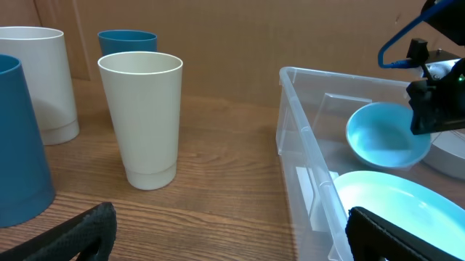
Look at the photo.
The gripper needs to line up with the blue cup @ (26,187); what side-to-side move does that take?
220 mm to the left.
How far ahead of the fingertips, in the direction they point, is the blue cup @ (26,187)?
Estimated 126 mm.
